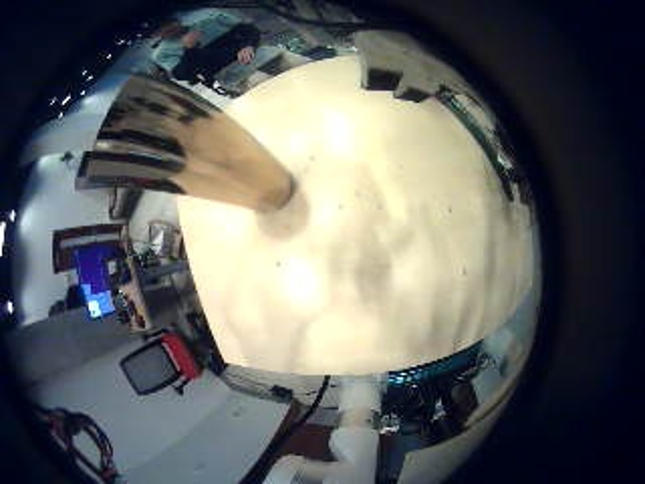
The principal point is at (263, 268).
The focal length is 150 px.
closer to camera (the spot at (309, 259) vs the spot at (212, 158)) = spot at (212, 158)
the spot at (381, 353) z distance from camera (inches) = 8.9
Euclidean the spot at (232, 398)–the spot at (309, 259) (inches) = 81.2
the spot at (305, 309) z-depth (inches) = 11.5
nearer of the spot at (236, 301) and the spot at (162, 236) = spot at (236, 301)
the spot at (232, 398) z distance from camera (inches) = 57.5
